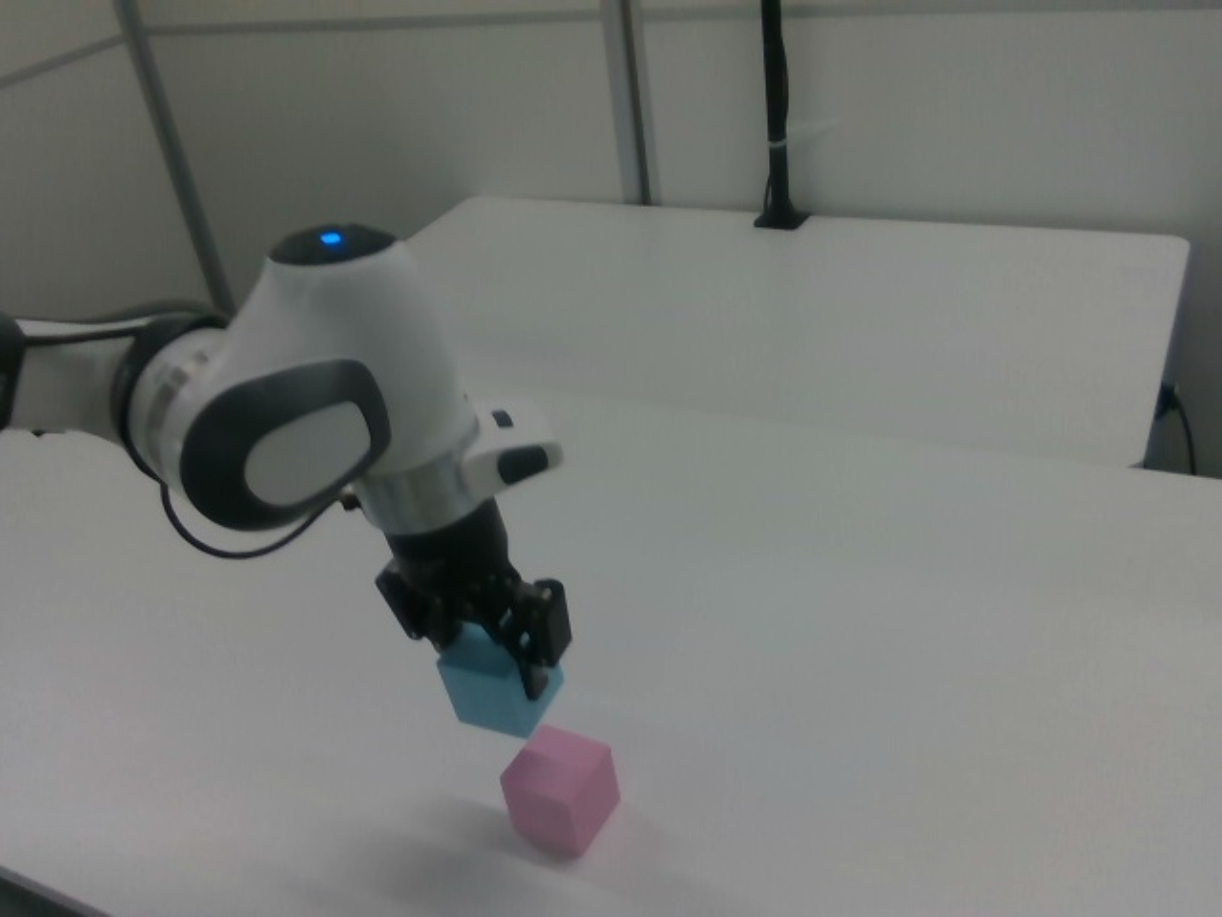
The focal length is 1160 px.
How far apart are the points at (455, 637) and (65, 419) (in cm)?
30.5
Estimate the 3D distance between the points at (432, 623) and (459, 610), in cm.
2.7
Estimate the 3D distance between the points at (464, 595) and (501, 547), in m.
0.047
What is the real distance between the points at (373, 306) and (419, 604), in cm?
28.5
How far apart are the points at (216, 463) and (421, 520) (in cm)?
14.2
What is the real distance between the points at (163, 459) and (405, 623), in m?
0.258
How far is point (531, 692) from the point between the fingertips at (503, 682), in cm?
3.6
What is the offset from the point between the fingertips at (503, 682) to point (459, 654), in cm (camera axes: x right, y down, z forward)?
-3.1, -2.1, -0.2
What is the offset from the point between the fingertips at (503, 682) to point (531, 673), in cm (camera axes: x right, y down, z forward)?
2.3, -1.4, -3.6
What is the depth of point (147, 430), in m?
0.619
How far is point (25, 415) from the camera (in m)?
0.629
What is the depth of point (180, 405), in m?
0.597
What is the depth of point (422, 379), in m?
0.651
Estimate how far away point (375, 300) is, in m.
0.619
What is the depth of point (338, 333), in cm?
61.5
